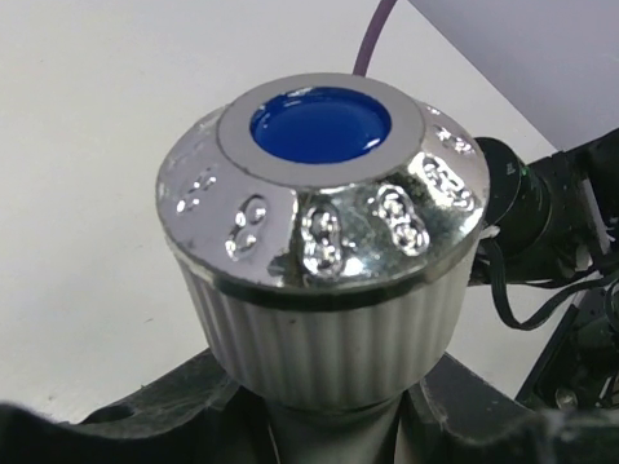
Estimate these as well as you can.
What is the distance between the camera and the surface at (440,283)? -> 0.066m
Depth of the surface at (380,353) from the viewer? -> 0.069m
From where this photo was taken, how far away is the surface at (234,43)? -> 0.654m
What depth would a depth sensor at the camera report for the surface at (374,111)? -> 0.077m
